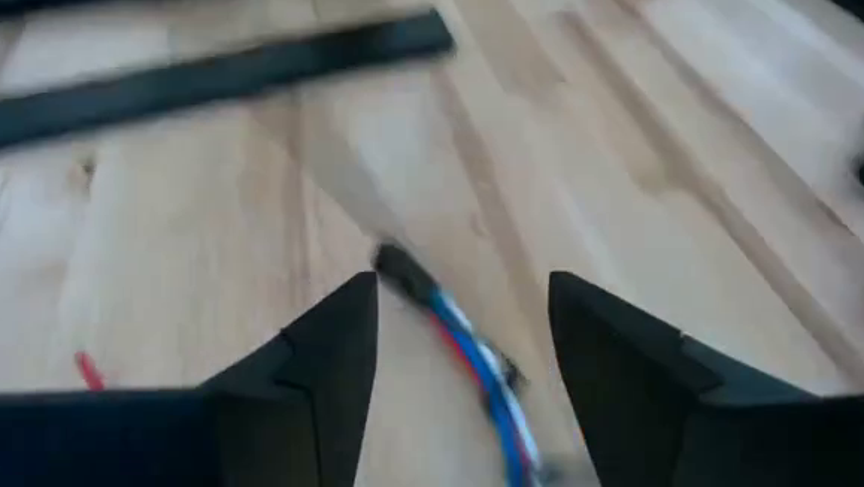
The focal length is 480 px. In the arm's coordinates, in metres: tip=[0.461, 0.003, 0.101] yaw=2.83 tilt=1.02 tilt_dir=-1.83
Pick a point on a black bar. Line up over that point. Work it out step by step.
Black bar: pixel (0, 123)
Spot straight below the gripper: (475, 426)
Error right in the image ≈ -0.299 m
Error up in the image ≈ 0.186 m
Image right, in the arm's axes = (cos(yaw), sin(yaw)) = (cos(2.83), sin(2.83)) = (-0.952, 0.307)
Image up, in the arm's axes = (-sin(yaw), cos(yaw)) = (-0.307, -0.952)
Move = error right × image right + error up × image up = -0.299 × (-0.952, 0.307) + 0.186 × (-0.307, -0.952) = (0.228, -0.269) m
Goal = tip + move = (0.461, 0.003) + (0.228, -0.269) = (0.689, -0.266) m
Distance to move = √(0.228² + (-0.269)²) = 0.353 m
Lined up before the move (within 0.02 m)? 0.353 ≥ 0.02, so no
